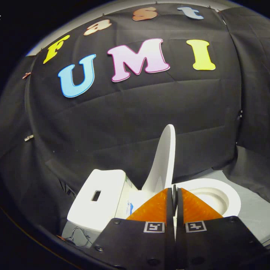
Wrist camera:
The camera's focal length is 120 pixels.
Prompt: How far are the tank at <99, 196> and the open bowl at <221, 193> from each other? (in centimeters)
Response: 52.4

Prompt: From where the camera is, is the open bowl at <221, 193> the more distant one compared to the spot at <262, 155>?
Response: Nope

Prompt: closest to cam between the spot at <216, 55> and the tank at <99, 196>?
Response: tank at <99, 196>

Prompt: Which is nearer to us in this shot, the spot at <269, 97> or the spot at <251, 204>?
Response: spot at <269, 97>

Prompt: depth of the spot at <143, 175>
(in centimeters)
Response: 93.4

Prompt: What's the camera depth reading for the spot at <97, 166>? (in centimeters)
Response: 93.7

